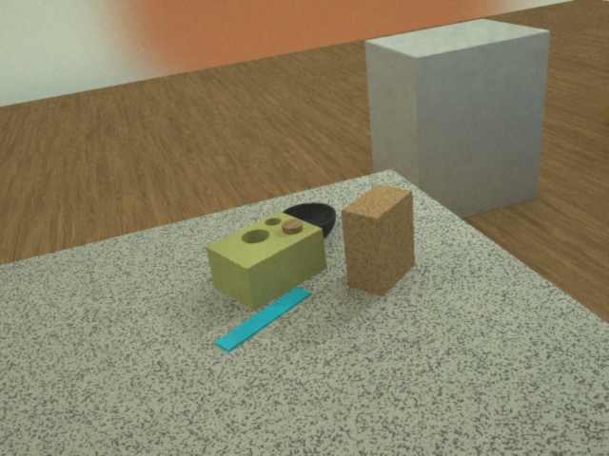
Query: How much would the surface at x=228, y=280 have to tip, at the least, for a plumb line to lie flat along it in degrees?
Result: 0
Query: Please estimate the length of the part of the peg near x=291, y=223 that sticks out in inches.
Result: 0.3
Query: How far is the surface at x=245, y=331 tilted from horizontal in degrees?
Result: 1
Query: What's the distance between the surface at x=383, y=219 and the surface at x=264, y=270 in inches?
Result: 5.7
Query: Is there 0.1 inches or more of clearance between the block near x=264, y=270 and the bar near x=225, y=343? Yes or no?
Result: Yes.
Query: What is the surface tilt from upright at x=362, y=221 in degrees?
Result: 0
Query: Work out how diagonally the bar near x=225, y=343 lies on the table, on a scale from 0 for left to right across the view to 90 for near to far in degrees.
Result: 46
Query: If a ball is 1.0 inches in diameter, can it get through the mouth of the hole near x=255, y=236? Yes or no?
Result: Yes.
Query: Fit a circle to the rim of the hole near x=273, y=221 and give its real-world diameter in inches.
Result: 0.8
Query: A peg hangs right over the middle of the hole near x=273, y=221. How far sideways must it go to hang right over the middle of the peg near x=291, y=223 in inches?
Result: 1.4
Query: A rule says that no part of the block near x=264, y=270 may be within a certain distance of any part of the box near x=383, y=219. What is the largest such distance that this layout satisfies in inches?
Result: 1.8
